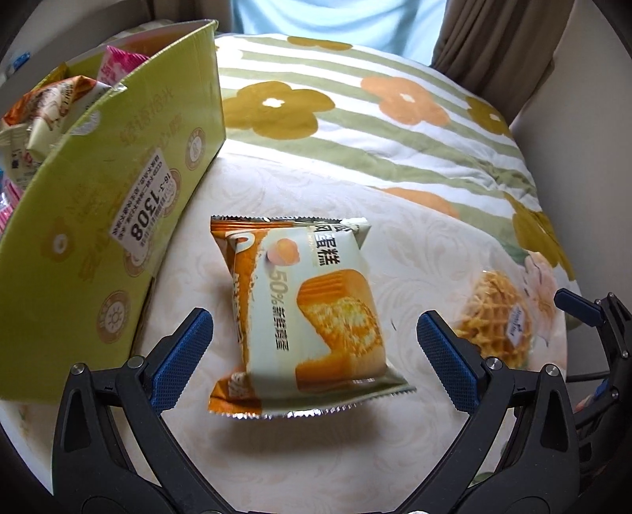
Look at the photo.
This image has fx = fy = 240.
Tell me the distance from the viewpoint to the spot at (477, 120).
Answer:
Approx. 25.6 in
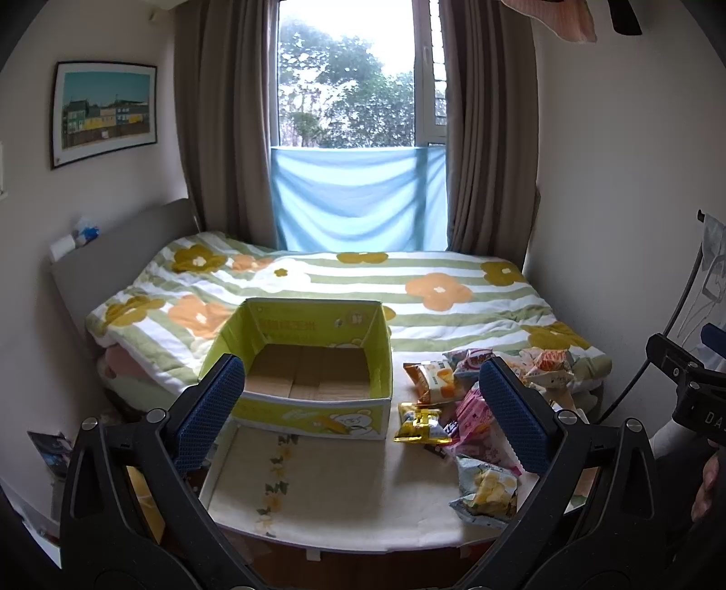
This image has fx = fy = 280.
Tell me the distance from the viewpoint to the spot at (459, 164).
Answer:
Approx. 53.8 in
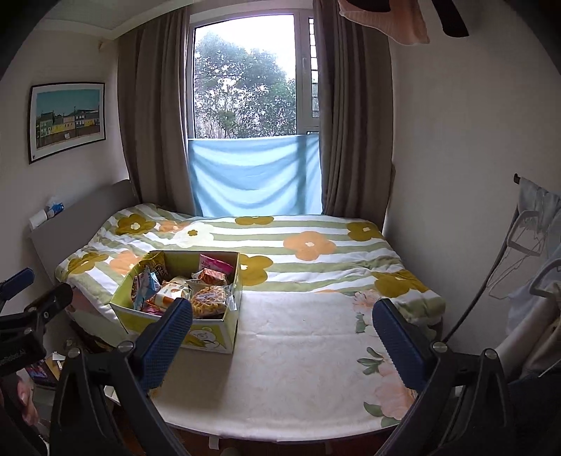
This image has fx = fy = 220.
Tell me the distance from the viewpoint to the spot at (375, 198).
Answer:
Approx. 60.9 in
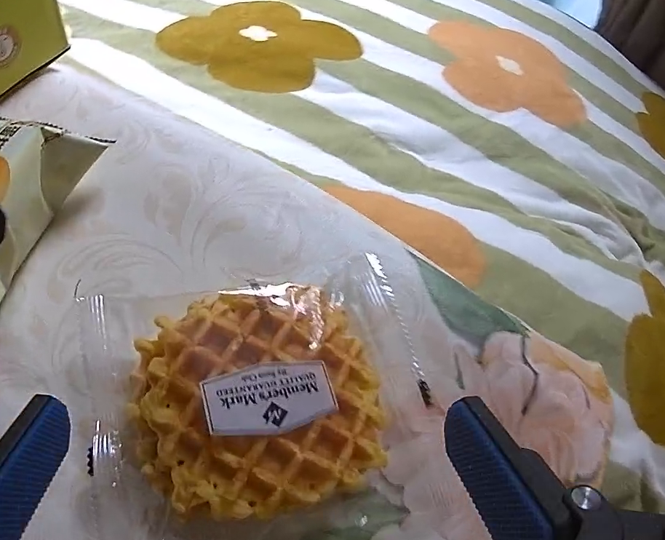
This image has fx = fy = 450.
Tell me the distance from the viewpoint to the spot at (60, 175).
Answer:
Approx. 6.8 in
